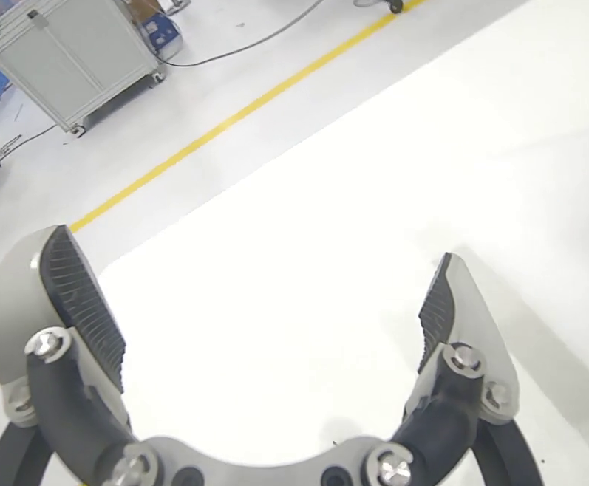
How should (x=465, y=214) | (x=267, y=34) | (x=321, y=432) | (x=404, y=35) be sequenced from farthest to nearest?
(x=267, y=34), (x=404, y=35), (x=465, y=214), (x=321, y=432)

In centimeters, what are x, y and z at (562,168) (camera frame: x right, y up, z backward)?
(24.5, 6.8, -32.7)

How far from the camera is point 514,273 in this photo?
29.4cm

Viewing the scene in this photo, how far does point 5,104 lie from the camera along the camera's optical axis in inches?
195.51

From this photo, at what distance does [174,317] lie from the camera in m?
0.403

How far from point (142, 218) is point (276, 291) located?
164.6 cm

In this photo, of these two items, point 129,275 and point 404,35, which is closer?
point 129,275

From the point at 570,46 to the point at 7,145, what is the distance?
4854 mm

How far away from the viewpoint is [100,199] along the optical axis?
2085 mm

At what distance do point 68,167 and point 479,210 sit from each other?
9.827ft

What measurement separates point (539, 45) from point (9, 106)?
6.448 meters

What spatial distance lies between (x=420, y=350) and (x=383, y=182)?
188 millimetres

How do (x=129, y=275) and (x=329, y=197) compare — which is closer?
(x=329, y=197)

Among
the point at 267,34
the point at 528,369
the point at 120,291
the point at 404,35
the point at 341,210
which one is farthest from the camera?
the point at 267,34

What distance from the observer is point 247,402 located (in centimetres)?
31.8

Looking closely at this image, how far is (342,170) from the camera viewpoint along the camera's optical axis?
43.1cm

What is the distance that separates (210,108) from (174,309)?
6.682 ft

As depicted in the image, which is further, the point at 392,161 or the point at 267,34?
the point at 267,34

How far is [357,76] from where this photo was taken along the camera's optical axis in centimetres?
175.7

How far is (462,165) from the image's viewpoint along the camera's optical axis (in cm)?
37.0

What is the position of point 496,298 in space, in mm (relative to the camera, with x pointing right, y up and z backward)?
(162, -45, -288)

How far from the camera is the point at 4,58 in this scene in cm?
231.7

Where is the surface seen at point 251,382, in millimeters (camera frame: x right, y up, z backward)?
(-40, -130, -327)
